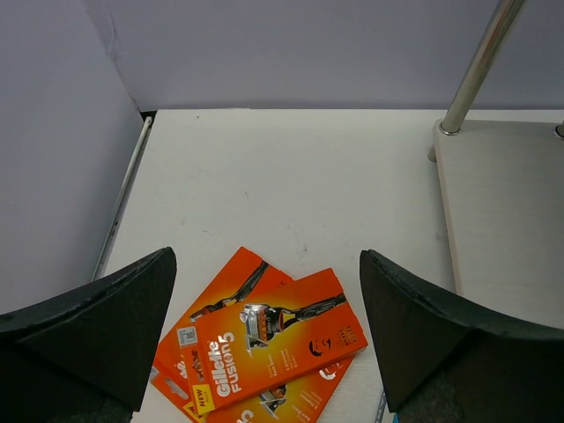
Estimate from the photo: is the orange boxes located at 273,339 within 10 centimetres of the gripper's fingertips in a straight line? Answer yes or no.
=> no
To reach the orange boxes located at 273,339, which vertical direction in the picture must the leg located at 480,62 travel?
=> down
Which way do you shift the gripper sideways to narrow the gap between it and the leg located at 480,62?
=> right
